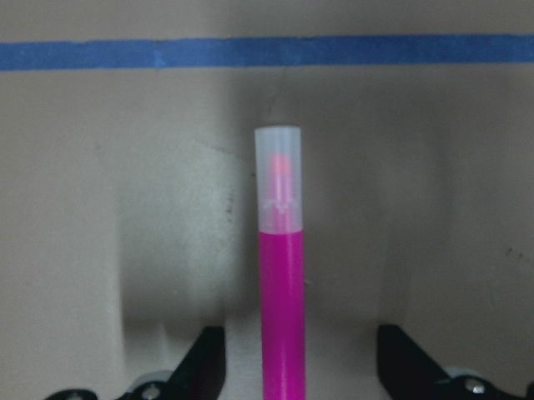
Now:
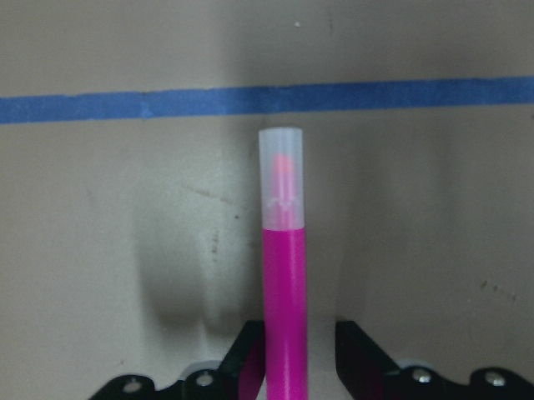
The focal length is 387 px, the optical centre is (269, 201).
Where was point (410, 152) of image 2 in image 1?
[436, 111]
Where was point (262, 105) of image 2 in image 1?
[283, 57]
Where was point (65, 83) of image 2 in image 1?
[73, 29]
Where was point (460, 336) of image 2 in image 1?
[481, 303]
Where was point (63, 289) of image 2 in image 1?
[68, 249]
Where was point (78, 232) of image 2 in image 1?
[84, 188]
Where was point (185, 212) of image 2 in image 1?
[199, 169]
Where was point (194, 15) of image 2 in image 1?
out of view
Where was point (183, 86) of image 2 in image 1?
[200, 34]
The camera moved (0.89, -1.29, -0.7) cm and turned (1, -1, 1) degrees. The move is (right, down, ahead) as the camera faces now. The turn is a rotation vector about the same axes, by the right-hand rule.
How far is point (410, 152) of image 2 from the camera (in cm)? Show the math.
In image 1: (436, 111)
Lens distortion: small
With the camera's turn undone = (436, 111) rotated by (-1, 1, -1) degrees = (442, 114)
Disparity in y = 114 − 152 = -38 px
Pixels from centre = 114 − 201 = -87 px
Depth = (focal length × move down − pixels from centre × move ahead) / disparity = (387 × (-1.29) − (-87) × (-0.7)) / (-38) = (-499.23 − 60.9) / (-38) = -560.13 / (-38) = 14.7 cm
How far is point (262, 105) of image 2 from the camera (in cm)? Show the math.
In image 1: (283, 57)
Lens distortion: small
With the camera's turn undone = (283, 57) rotated by (-1, 1, -1) degrees = (287, 64)
Disparity in y = 64 − 105 = -41 px
Pixels from centre = 64 − 201 = -137 px
Depth = (focal length × move down − pixels from centre × move ahead) / disparity = (387 × (-1.29) − (-137) × (-0.7)) / (-41) = (-499.23 − 95.9) / (-41) = -595.13 / (-41) = 14.5 cm
